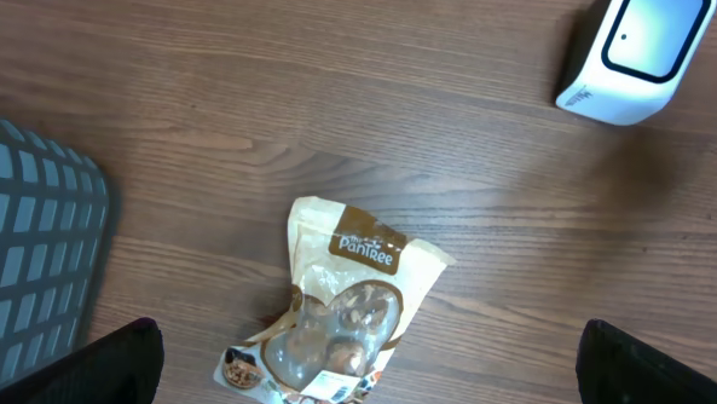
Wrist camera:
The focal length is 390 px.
### I'm checking: the spot at column 92, row 163 further than 190 mm from the camera?
yes

### Distance of the spot at column 524, row 156 from the lens?
415 mm

### What's the spatial distance between the spot at column 92, row 163 and the spot at column 167, row 172?
65 mm

